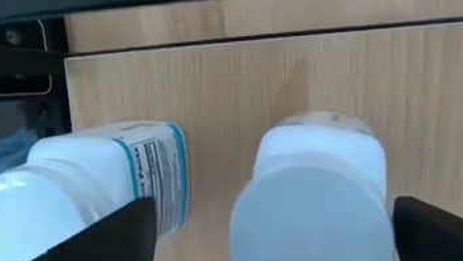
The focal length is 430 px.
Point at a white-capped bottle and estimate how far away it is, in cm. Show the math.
Position in the image: (313, 235)
Opposite edges: (230, 227), (388, 209)
Span in the image = √((388 − 230)² + (227 − 209)²) = 159 px
True span ≈ 3.7 cm
Distance = focal length × true span / span in the image = 430 × 3.7 / 159 = 10.0 cm
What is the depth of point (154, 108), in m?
0.196
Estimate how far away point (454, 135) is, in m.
0.168
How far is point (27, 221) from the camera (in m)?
0.118
